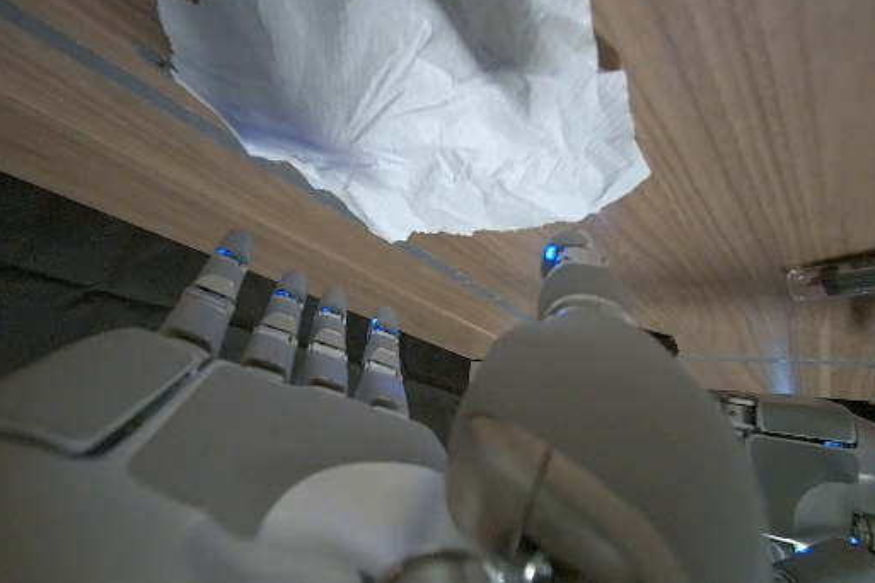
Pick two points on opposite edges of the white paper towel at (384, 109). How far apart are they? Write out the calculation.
Actual span ≈ 20.4 cm
Endpoints: (214, 109), (628, 109)
Span in the image = 628 − 214 = 414 px
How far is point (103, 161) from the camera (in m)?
0.29
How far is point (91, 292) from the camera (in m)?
0.46
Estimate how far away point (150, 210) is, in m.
0.37
